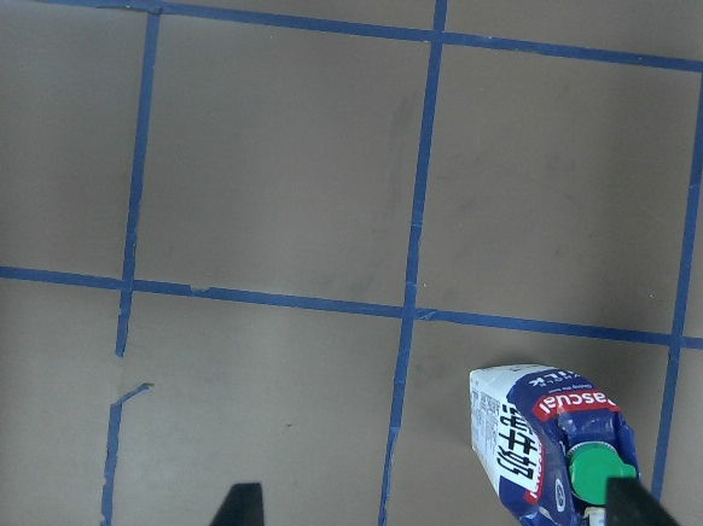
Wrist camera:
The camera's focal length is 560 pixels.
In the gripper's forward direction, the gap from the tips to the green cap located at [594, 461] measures 5.7in.
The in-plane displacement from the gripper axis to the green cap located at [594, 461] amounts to 4.0in to the right and 2.1in down.
